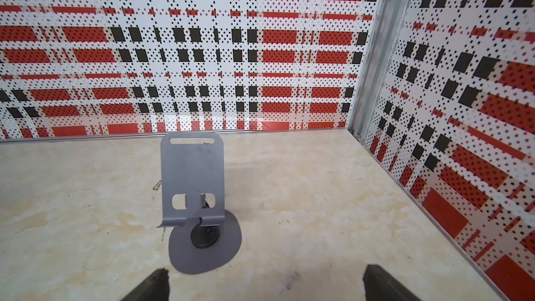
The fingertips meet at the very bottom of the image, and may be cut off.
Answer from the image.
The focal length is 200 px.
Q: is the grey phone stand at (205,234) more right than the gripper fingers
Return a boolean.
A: false
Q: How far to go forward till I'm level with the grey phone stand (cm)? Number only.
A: 11.9
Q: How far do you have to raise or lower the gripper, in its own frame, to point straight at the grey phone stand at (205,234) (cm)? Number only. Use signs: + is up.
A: -8.3
